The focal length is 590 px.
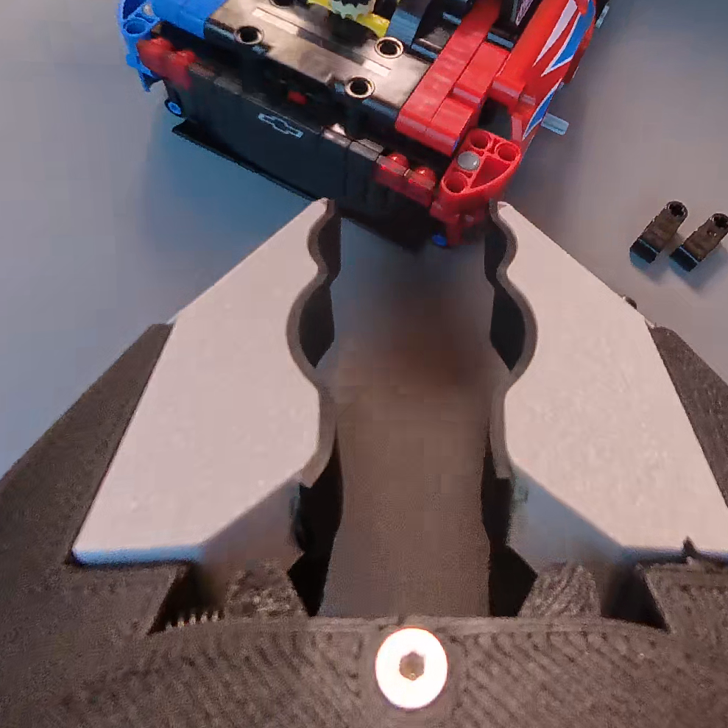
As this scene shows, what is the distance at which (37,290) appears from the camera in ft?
0.558

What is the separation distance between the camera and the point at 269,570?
66 mm

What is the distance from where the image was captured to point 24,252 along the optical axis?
17.3cm

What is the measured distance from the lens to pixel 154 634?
6.3cm

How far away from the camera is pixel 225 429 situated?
8.1 centimetres

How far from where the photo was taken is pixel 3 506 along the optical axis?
0.245 feet

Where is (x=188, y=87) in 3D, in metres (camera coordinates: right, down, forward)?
(-0.048, -0.078, 0.157)

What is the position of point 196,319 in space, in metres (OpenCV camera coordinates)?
(-0.026, -0.009, 0.097)

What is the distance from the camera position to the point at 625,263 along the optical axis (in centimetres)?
18.1

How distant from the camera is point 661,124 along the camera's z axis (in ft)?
0.654

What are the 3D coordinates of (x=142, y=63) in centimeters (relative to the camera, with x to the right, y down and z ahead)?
(-6.2, -8.6, 16.0)

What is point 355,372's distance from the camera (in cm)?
16.7

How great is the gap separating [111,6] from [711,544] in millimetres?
240
